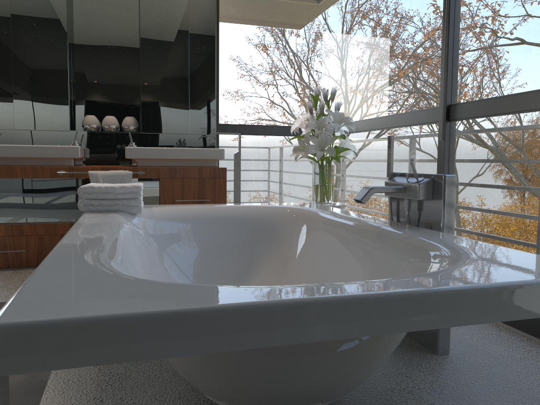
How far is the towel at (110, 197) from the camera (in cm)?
244.5
